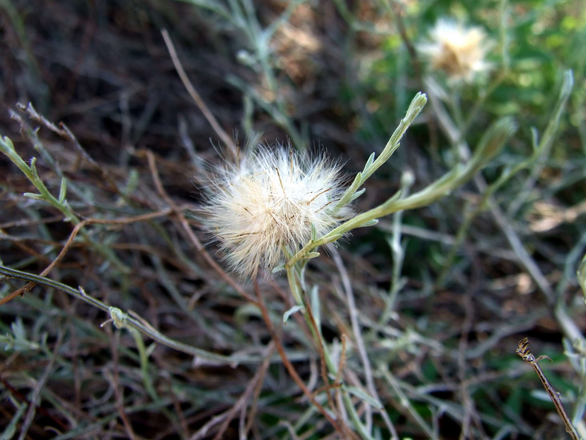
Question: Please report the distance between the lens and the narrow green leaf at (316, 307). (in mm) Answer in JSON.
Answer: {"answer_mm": 102}

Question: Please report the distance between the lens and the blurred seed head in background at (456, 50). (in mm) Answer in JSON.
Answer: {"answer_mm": 166}

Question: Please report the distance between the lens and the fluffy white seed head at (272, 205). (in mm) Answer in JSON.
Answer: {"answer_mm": 92}

